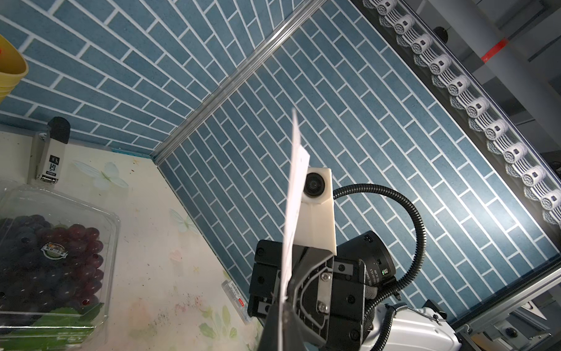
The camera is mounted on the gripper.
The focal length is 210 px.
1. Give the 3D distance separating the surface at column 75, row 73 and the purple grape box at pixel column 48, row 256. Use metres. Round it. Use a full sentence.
Taking depth into account, the surface at column 75, row 73 and the purple grape box at pixel column 48, row 256 are 0.36 m apart.
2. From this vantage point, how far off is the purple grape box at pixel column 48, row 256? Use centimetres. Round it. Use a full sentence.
From where the picture was taken, the purple grape box at pixel column 48, row 256 is about 25 cm away.
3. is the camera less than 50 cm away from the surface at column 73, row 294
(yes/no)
yes
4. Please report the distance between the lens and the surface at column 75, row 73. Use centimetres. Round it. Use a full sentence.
The surface at column 75, row 73 sits 43 cm from the camera.
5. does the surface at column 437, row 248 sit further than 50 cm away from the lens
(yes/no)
yes
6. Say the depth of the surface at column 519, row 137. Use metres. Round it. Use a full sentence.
From where the picture was taken, the surface at column 519, row 137 is about 0.62 m away.
